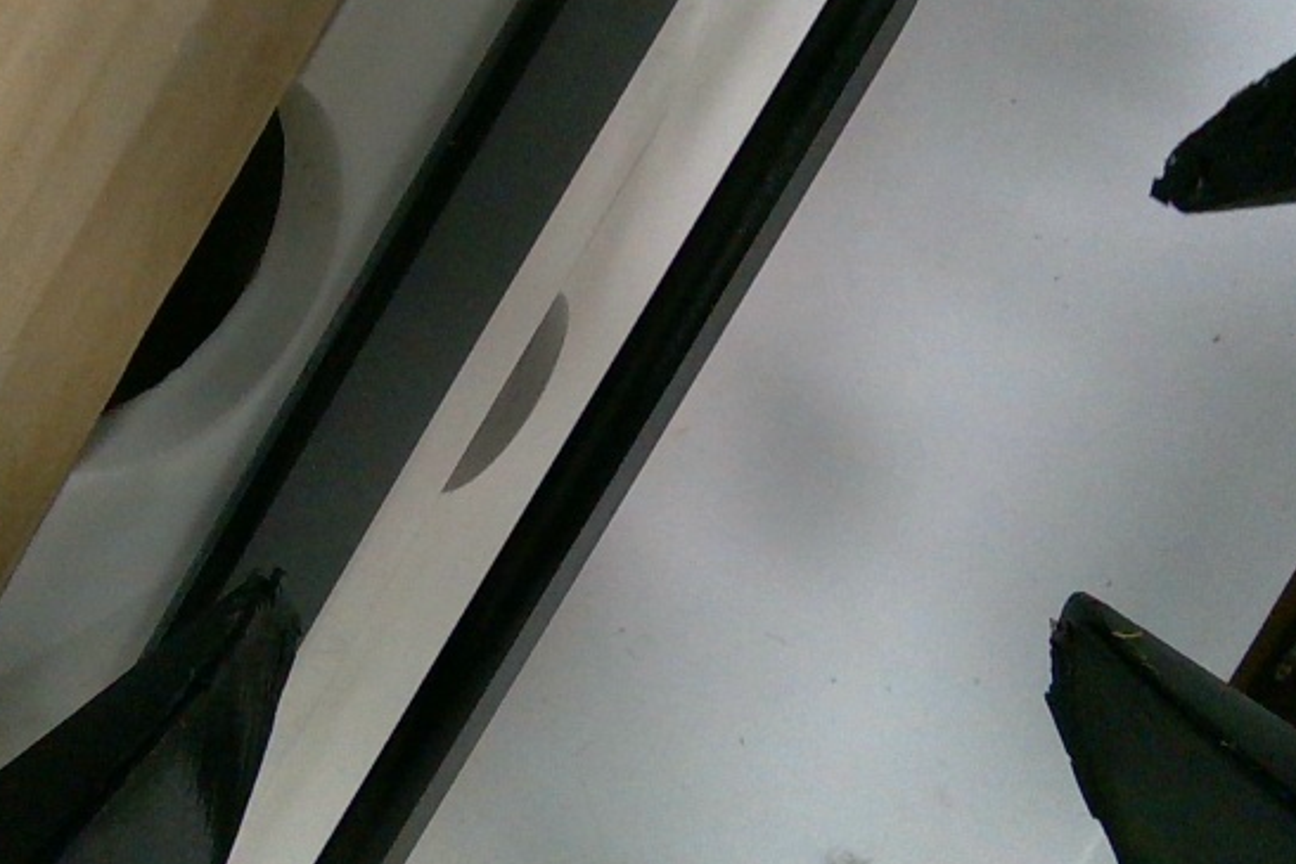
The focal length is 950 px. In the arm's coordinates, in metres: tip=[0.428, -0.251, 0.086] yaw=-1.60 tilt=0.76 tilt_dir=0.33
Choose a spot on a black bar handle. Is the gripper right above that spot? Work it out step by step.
Black bar handle: at (655, 398)
Spot straight below the gripper: (789, 571)
Offset right in the image ~ 0.001 m
Offset up in the image ~ 0.019 m
Image right, in the arm's axes = (cos(yaw), sin(yaw)) = (cos(-1.60), sin(-1.60)) = (-0.029, -1.000)
Image up, in the arm's axes = (-sin(yaw), cos(yaw)) = (1.000, -0.029)
Move = offset right * image right + offset up * image up = 0.001 * (-0.029, -1.000) + 0.019 * (1.000, -0.029) = (0.019, -0.002) m
Target = tip + move = (0.428, -0.251) + (0.019, -0.002) = (0.447, -0.253) m
Distance to move = sqrt(0.019**2 + (-0.002)**2) = 0.019 m
Lined up (within 0.02 m)? 0.019 < 0.02, so yes
